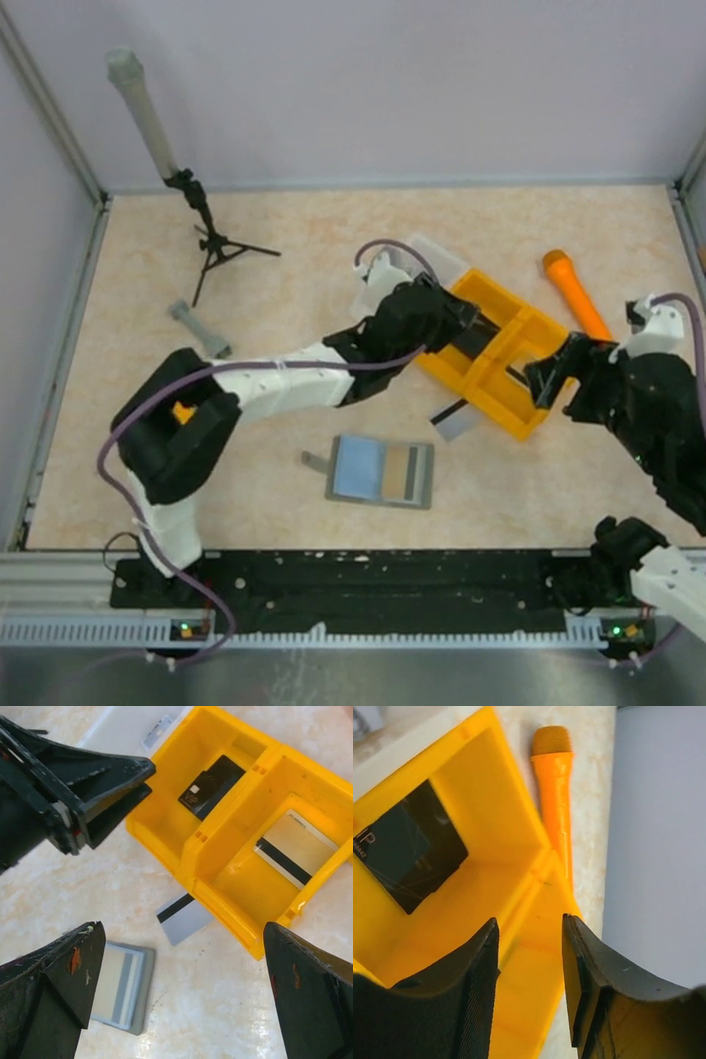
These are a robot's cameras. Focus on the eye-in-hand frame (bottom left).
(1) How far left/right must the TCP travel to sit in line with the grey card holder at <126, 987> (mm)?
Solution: That's 74 mm to the left.
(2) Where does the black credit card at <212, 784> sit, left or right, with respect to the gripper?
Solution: My answer: right.
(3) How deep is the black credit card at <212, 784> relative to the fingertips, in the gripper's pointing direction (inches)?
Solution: 11.5 in.
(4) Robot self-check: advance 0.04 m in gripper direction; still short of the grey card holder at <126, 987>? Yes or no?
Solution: yes
